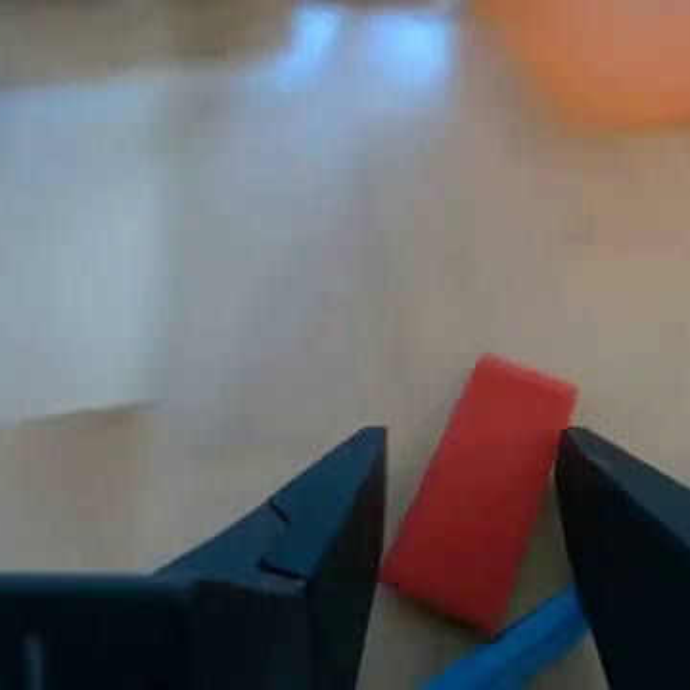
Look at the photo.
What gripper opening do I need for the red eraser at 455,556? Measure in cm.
1.9 centimetres
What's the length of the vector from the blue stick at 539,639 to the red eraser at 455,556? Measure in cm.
1.7 centimetres
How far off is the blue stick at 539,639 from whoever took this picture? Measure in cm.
9.1 centimetres
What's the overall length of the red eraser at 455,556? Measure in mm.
43 millimetres
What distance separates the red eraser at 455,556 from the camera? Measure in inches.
3.8 inches
